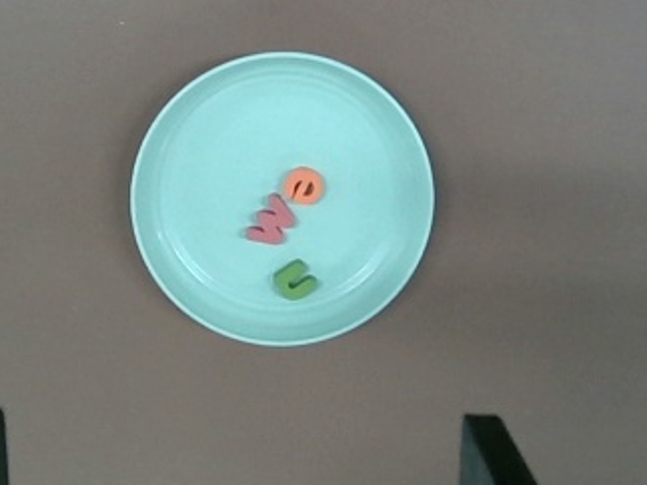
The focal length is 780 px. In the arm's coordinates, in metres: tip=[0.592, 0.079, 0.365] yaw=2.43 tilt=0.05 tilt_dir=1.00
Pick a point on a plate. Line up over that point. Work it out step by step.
Plate: pixel (271, 115)
Going straight down, the gripper lands at: (266, 151)
Offset right in the picture ≈ 0.004 m
Offset up in the picture ≈ 0.025 m
Picture right, in the arm's axes = (cos(yaw), sin(yaw)) = (cos(2.43), sin(2.43)) = (-0.757, 0.653)
Picture up, in the arm's axes = (-sin(yaw), cos(yaw)) = (-0.653, -0.757)
Move = offset right × picture right + offset up × picture up = 0.004 × (-0.757, 0.653) + 0.025 × (-0.653, -0.757) = (-0.019, -0.016) m
Goal = tip + move = (0.592, 0.079) + (-0.019, -0.016) = (0.573, 0.063) m
Length of the move = √((-0.019)² + (-0.016)²) = 0.025 m
Lined up already (within 0.02 m)? 0.025 ≥ 0.02, so no
